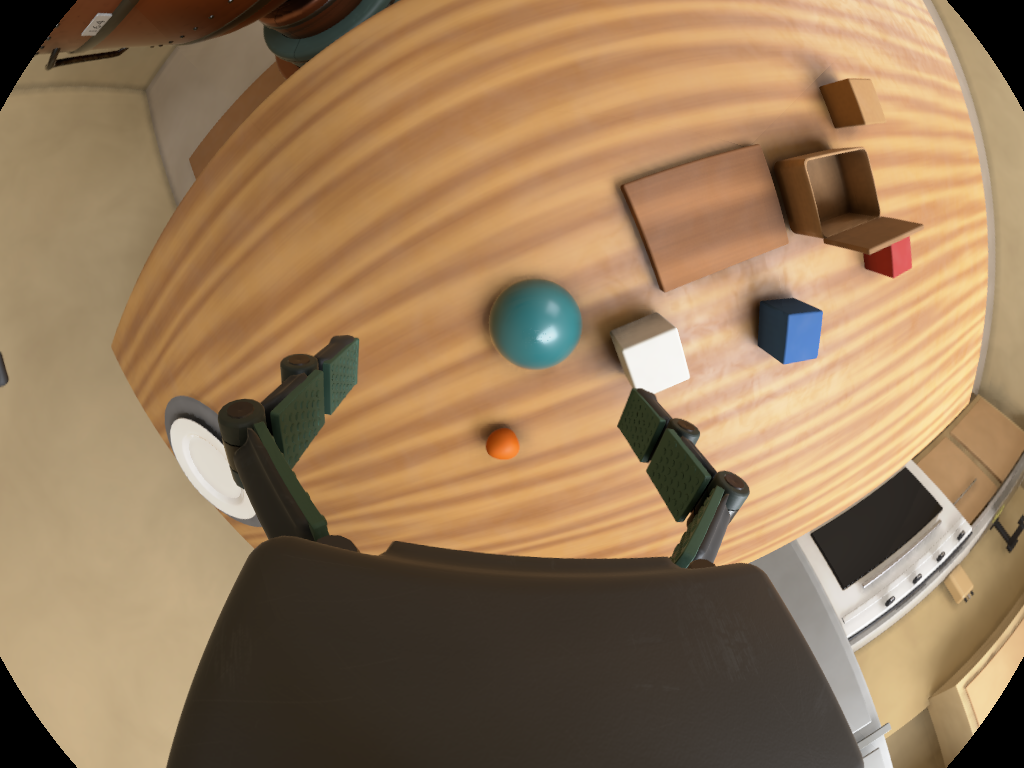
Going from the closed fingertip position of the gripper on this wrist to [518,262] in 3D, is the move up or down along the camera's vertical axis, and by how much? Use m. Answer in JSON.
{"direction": "up", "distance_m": 0.125}

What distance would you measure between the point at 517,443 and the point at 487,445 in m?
0.04

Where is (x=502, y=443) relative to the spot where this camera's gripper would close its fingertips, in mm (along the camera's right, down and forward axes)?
(-4, 69, 232)

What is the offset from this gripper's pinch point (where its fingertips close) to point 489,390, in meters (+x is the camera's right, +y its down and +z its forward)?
(-0.019, 0.007, 0.240)

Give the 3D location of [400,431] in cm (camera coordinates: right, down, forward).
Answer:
(-14.8, 6.3, 44.5)

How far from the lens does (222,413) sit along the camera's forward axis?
3.06 inches

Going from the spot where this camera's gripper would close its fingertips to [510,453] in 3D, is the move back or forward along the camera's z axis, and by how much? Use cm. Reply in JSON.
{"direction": "forward", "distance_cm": 23.6}

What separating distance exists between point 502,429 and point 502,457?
3.4 centimetres

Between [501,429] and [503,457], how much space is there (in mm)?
34

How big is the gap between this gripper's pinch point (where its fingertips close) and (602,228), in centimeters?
24.0

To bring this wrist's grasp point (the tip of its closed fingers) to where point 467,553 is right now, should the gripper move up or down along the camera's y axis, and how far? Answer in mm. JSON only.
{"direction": "down", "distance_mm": 27}

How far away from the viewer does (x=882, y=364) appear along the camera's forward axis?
0.35 m

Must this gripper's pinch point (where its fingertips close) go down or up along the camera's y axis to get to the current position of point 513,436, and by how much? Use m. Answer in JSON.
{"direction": "down", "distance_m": 0.062}

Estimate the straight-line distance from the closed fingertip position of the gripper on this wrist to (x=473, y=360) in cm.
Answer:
22.9

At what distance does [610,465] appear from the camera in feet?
1.48

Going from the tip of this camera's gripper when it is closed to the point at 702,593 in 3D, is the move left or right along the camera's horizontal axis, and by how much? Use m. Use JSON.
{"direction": "right", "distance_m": 0.038}

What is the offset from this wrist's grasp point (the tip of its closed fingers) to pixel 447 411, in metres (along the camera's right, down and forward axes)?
(-0.072, 0.034, 0.256)

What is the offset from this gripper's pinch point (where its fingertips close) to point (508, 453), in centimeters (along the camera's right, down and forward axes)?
(0.3, 8.1, 23.4)

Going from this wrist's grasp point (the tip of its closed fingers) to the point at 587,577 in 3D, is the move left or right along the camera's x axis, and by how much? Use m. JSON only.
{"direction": "right", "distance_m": 0.019}

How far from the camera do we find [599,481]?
1.528 ft
